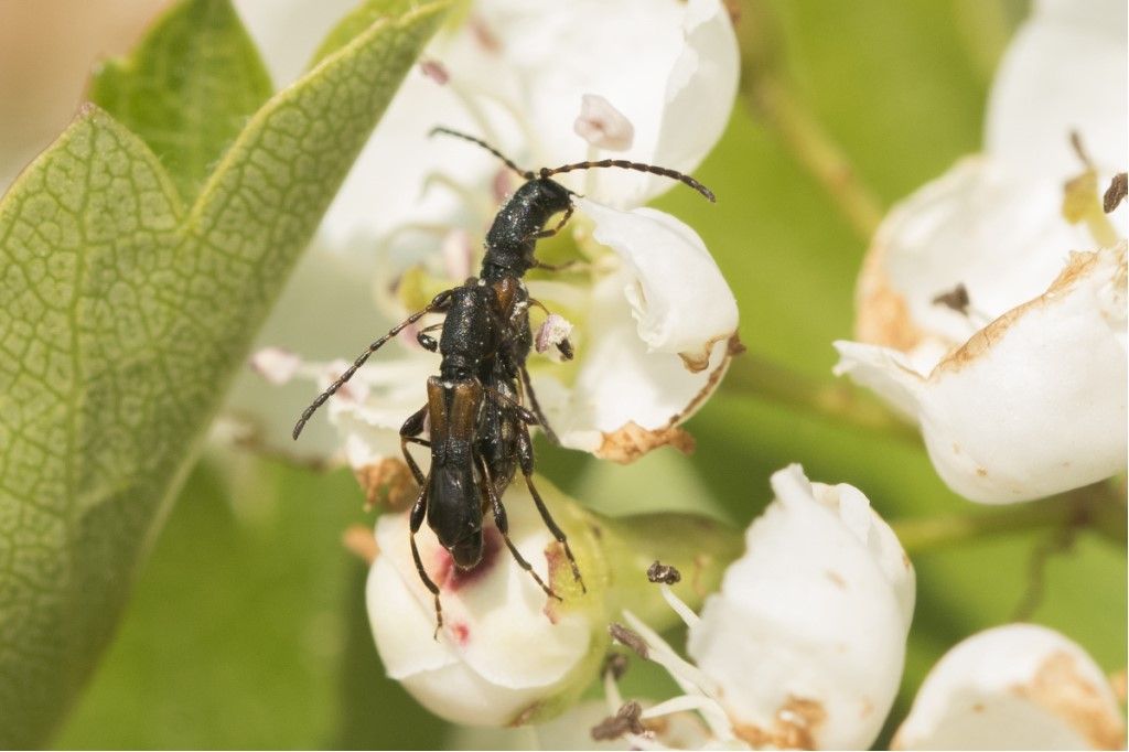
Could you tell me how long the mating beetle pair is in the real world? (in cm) 1.1 centimeters.
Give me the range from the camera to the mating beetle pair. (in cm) 5.5 centimeters.
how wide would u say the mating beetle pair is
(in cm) 0.4 centimeters.
